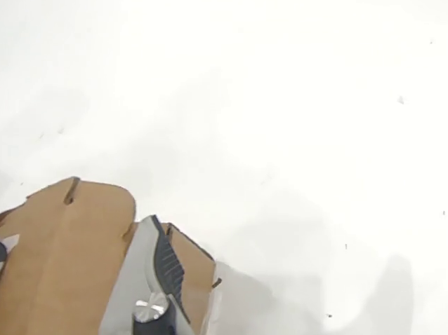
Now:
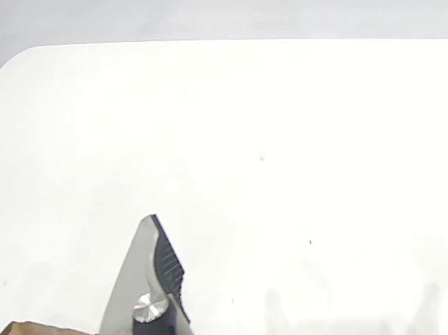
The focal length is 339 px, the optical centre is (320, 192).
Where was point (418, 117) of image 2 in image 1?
out of view
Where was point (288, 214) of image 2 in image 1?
[422, 172]
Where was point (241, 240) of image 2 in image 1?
[363, 183]
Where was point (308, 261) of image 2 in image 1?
[438, 232]
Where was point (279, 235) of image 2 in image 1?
[408, 192]
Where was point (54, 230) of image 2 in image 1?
[133, 92]
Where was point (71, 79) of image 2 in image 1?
out of view
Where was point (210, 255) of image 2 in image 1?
[324, 187]
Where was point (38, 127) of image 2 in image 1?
out of view
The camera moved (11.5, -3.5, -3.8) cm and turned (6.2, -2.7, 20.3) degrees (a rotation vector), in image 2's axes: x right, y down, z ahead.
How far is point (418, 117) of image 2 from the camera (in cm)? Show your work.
In image 1: out of view, so can't triangulate
Depth by eye ≈ 33.5 cm
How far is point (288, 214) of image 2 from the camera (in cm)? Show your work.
In image 1: (422, 172)
Lens distortion: small
Without the rotation = (422, 172) rotated by (-6.2, 2.7, -20.3) degrees = (432, 171)
Parallax in x = 432 - 288 = 144 px
Pixels from centre = 432 - 320 = 112 px
Depth = (focal length · move right - pixels from centre · move ahead) / parallax = (339 · 11.5 - 112 · (-3.8)) / 144 = (3898.5 - (-425.6)) / 144 = 4324.1 / 144 = 30.0 cm
